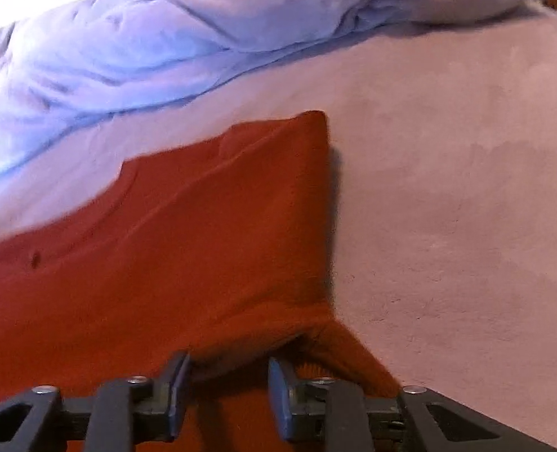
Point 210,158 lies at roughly 0.293 m from the camera.
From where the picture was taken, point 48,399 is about 0.074 m away.
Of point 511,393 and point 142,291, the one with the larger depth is point 142,291.
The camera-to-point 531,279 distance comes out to 0.156 m.
